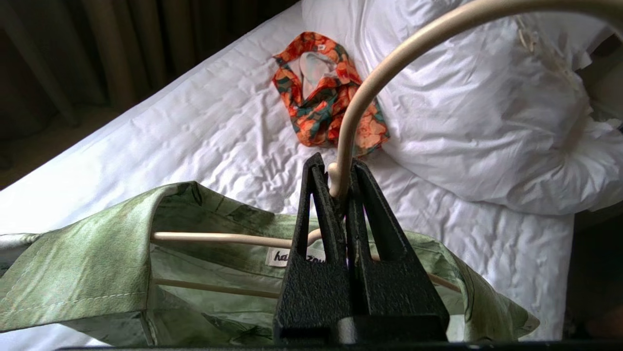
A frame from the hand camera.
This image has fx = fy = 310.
How far is point 474,233 from me, looking through this camera? I need it in centimeters. Return JSON.
Answer:
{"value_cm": 79.8}
How far is point 225,64 from me, looking through this camera? I need it in centimeters. Return JSON.
Answer:
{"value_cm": 93.0}
How far is point 301,110 from me, looking through this camera? I need it in centimeters. Return JSON.
Answer:
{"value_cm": 85.6}
How far is point 293,135 from me, looking through this camera? I need it in centimeters. Return JSON.
Answer:
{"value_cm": 85.4}
How far is point 585,318 from me, looking through this camera? I need it in centimeters. Return JSON.
Answer:
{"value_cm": 121.8}
How far is point 247,197 from me, looking through this camera? I need it in centimeters. Return JSON.
Answer:
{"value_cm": 72.1}
Please give distance of point 585,318 from point 229,36. I need it in centimeters. Return JSON.
Answer:
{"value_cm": 214.3}
100 cm: is point 229,36 farther than that from the camera? Return JSON.
Answer:
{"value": true}
